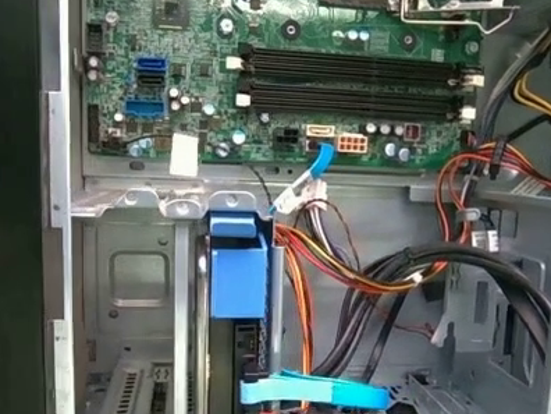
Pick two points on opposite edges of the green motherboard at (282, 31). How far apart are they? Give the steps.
Physical size ~ 24.5 cm
Edge pixels: (85, 29), (479, 34)
Size in the image = sqrt((479 - 85)**2 + (34 - 29)**2) = 394 px
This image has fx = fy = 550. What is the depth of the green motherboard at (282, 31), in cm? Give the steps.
Distance from the camera = focal length * physical size / size in the image = 550 * 24.5 / 394 = 34.2 cm
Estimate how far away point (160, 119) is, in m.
0.332
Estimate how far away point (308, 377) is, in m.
0.220
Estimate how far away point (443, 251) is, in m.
0.317
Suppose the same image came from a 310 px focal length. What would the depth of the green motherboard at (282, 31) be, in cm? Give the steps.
Distance from the camera = focal length * physical size / size in the image = 310 * 24.5 / 394 = 19.3 cm
